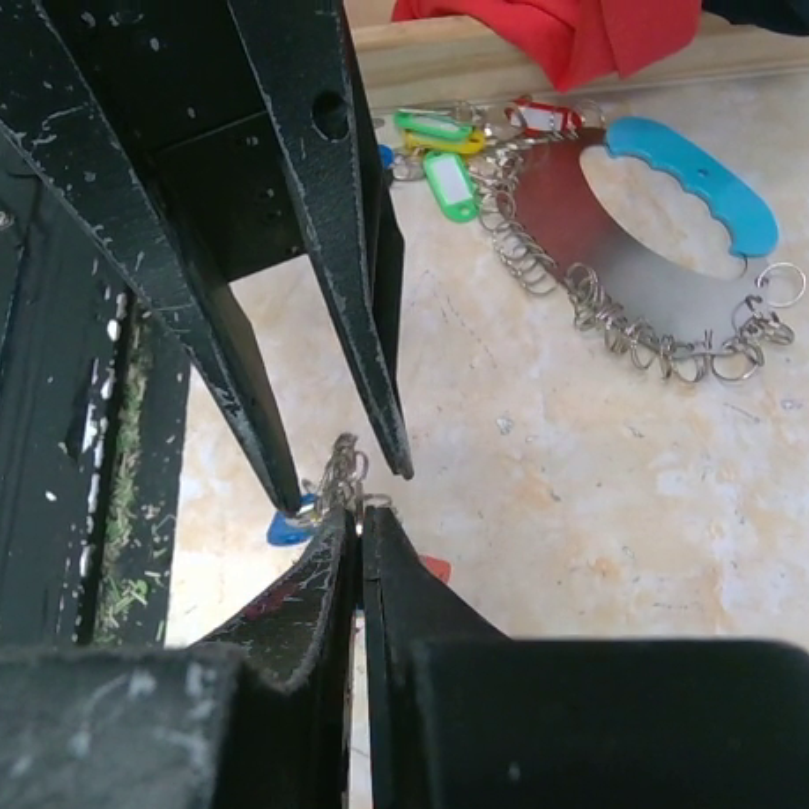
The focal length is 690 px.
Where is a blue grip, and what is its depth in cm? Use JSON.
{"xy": [644, 140], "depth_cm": 39.9}
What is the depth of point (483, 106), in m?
0.410
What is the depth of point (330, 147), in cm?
14.1
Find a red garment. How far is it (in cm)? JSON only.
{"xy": [582, 39], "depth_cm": 34.8}
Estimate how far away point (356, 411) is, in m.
0.357
